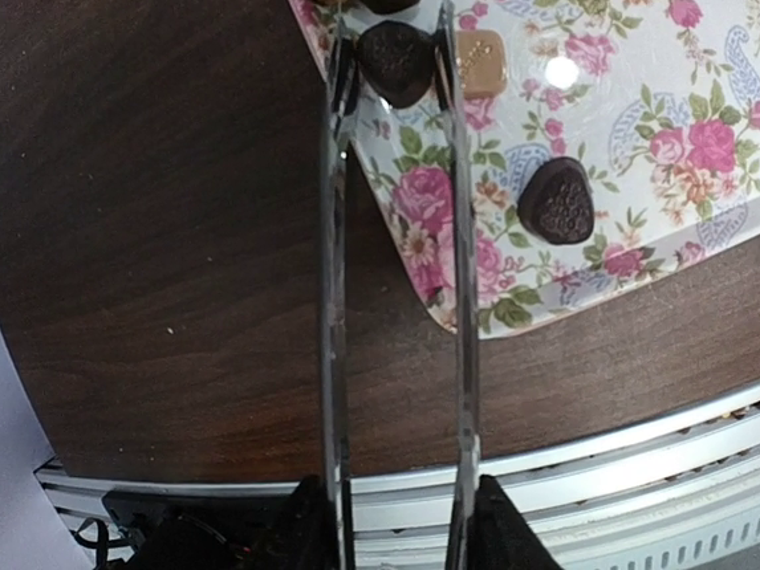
Which side border of the image, left or right, has more space between it and the floral tray located at (661, 76)?
[a] right [b] left
b
Swinging the camera left or right: which one points it more at the floral tray located at (661, 76)?
[a] right [b] left
a
